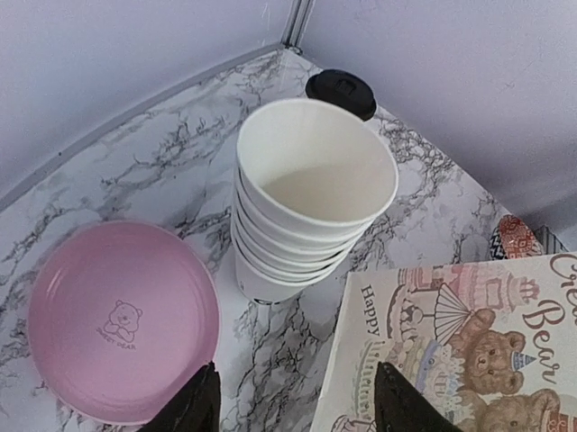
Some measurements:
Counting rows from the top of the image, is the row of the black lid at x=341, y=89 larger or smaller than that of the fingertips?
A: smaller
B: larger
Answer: A
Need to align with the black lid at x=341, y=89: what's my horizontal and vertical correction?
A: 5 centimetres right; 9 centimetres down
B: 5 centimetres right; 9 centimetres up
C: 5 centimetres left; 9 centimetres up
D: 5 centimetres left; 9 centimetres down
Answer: B
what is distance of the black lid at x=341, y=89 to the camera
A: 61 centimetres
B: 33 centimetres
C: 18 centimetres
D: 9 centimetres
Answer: B
